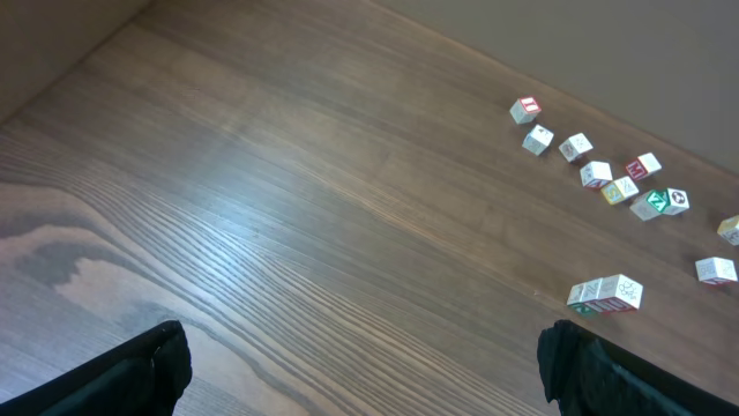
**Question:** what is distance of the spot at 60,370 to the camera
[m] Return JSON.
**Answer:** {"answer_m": 0.40}

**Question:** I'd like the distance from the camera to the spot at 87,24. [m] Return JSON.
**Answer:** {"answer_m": 0.55}

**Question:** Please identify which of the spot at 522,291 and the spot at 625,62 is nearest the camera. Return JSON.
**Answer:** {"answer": "spot at 522,291"}

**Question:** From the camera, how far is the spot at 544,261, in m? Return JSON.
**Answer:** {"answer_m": 0.53}

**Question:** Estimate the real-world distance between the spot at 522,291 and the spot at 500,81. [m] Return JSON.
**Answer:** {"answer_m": 0.37}

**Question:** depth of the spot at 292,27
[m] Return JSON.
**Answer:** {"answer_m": 0.64}

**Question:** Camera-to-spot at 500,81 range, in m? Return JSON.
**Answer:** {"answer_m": 0.66}

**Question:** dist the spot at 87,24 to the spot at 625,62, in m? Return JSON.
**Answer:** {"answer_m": 0.82}

